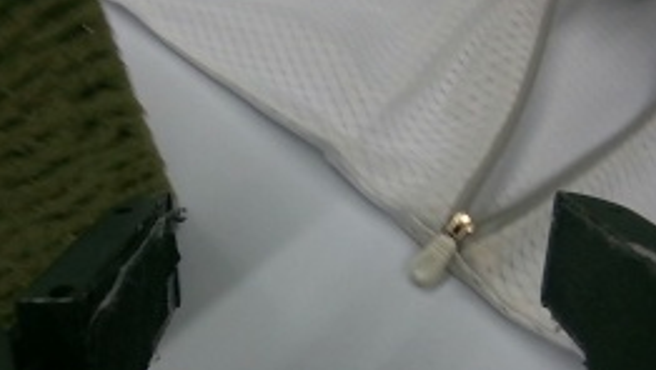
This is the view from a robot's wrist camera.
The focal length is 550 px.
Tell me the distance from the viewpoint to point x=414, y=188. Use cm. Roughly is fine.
23 cm
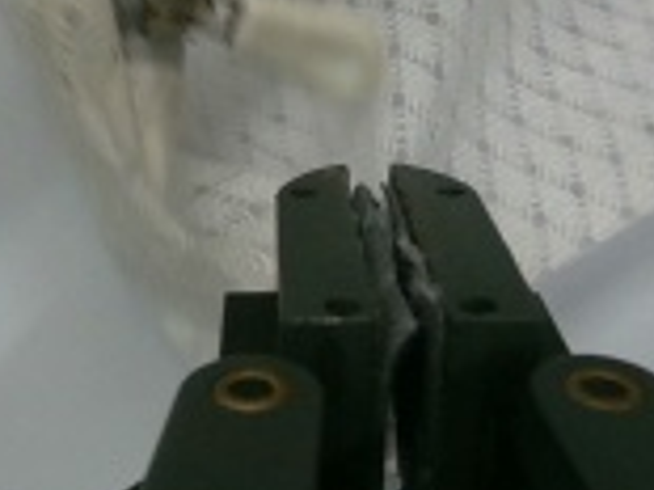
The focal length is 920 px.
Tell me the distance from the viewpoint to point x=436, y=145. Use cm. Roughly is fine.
11 cm
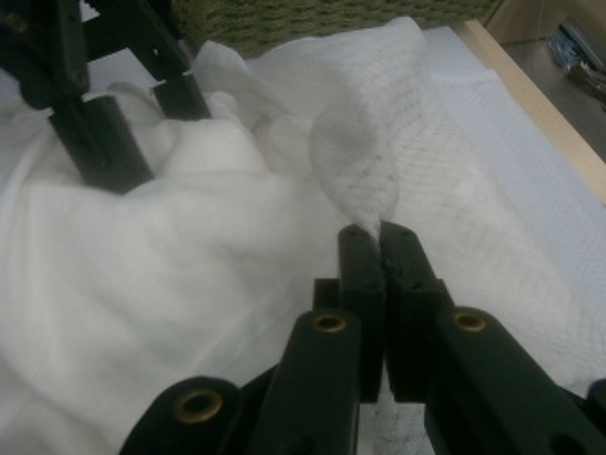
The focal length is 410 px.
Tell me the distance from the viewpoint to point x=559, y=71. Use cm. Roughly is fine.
179 cm
